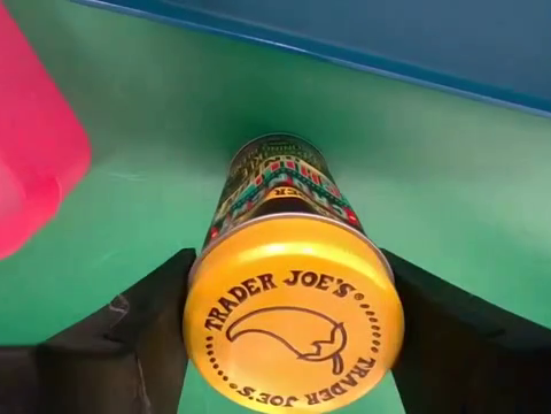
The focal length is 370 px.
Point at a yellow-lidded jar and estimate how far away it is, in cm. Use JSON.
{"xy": [294, 312], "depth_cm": 7.7}
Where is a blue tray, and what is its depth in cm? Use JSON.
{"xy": [521, 53], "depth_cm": 15.7}
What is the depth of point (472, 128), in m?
0.17
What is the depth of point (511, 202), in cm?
18.4
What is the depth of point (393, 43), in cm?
15.8
